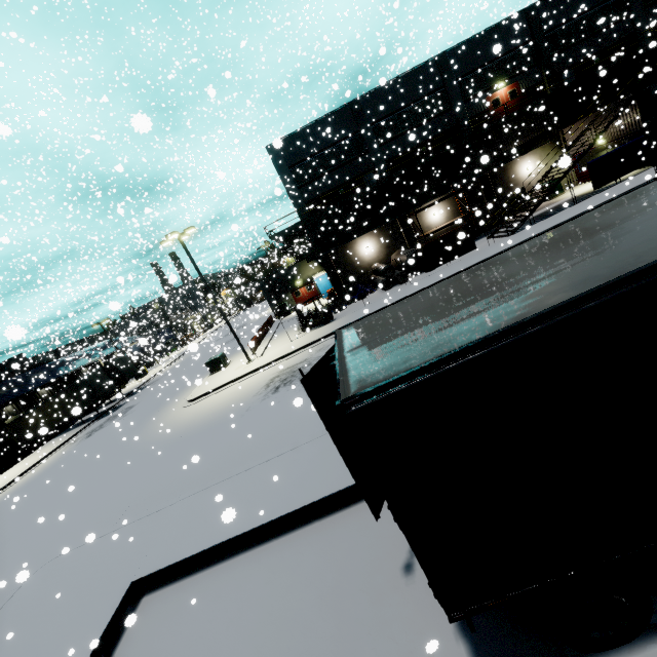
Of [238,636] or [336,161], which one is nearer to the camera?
[238,636]

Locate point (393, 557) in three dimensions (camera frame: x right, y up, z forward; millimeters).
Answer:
(1144, -4027, 5766)

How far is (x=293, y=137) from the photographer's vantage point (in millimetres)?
28750

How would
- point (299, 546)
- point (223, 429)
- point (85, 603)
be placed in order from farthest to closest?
point (223, 429) > point (85, 603) > point (299, 546)

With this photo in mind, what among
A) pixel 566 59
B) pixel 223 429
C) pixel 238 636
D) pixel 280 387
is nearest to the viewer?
pixel 238 636

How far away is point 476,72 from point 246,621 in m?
37.8

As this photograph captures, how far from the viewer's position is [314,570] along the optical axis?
247 inches

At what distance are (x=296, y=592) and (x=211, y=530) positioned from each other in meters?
3.03

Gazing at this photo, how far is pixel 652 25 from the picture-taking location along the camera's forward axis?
12258mm

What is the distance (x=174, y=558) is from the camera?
7.71 m

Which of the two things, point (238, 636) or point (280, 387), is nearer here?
point (238, 636)

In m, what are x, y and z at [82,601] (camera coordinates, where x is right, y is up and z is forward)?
(-5.87, -6.51, 7.85)

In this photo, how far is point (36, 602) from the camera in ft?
28.5

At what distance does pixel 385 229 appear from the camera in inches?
1209

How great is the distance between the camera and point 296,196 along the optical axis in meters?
29.7

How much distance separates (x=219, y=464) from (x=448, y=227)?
92.7 feet

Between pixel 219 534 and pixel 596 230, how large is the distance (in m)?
9.27

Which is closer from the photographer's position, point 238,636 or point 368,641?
point 368,641

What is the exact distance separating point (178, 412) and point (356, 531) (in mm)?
18143

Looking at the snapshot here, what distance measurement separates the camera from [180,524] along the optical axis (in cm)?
893

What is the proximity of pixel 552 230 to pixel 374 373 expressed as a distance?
3.99 metres

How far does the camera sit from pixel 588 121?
1041 inches

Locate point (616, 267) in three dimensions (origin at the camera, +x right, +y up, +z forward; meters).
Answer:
(2.56, 0.54, 2.92)
